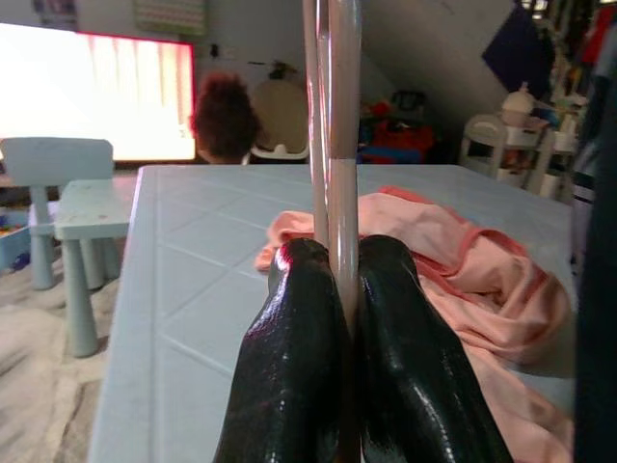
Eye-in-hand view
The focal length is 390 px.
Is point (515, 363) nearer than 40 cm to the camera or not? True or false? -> true
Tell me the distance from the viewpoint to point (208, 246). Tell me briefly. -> Close to 41.4 cm.
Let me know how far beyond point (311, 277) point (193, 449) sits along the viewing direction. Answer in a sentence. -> My estimate is 11.5 cm.
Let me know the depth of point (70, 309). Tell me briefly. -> Looks like 118.9 cm.
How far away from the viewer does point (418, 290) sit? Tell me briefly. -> Maybe 7.2 cm.
